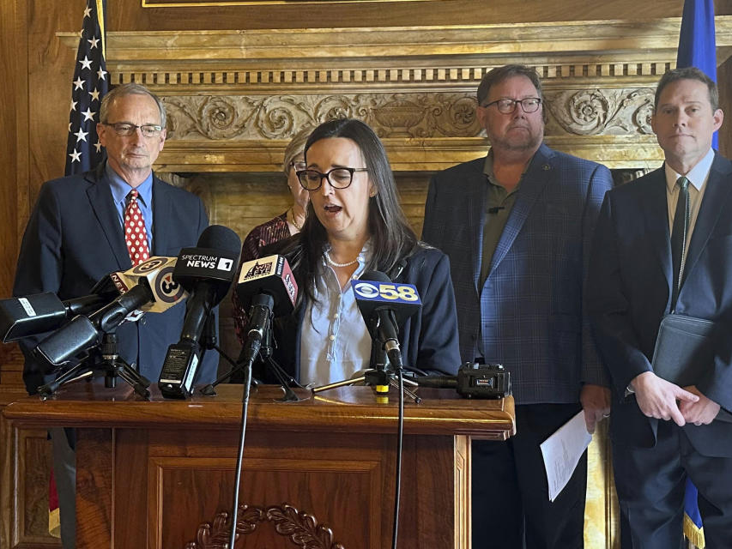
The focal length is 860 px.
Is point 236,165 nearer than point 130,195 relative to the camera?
No

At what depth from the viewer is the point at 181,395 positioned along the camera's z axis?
1348mm

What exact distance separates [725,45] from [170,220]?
2.28 meters

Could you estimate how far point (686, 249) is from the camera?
2.75 m

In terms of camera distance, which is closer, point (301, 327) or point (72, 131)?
point (301, 327)

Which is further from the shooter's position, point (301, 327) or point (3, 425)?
point (3, 425)

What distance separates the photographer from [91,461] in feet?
4.54

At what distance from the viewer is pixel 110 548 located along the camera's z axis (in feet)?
4.48

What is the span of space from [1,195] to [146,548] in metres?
3.03

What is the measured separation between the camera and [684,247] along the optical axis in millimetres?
2745

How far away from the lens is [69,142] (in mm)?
3657

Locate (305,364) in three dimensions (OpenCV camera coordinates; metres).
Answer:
(-0.14, 0.20, 1.95)

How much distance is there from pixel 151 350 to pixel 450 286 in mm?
1100

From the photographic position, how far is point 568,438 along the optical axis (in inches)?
108

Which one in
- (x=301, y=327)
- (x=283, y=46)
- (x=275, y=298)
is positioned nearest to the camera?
(x=275, y=298)

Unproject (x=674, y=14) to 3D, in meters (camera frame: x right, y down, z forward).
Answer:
(1.32, -1.11, 3.67)

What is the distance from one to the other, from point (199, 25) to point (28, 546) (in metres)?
2.51

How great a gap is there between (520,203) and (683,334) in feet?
2.24

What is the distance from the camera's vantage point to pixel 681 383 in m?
2.67

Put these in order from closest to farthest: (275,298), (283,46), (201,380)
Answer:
(275,298)
(201,380)
(283,46)

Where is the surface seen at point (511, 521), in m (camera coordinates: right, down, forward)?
(0.50, 0.85, 2.96)

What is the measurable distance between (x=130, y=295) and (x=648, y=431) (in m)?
1.90

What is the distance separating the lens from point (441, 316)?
1.98m
